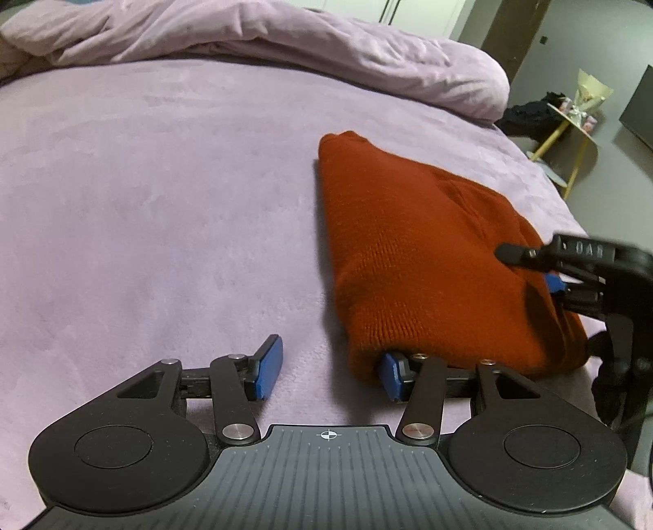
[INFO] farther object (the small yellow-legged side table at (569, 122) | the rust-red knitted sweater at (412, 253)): The small yellow-legged side table.
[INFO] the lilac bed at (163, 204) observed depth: 218 mm.
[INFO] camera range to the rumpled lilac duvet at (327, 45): 538 mm.
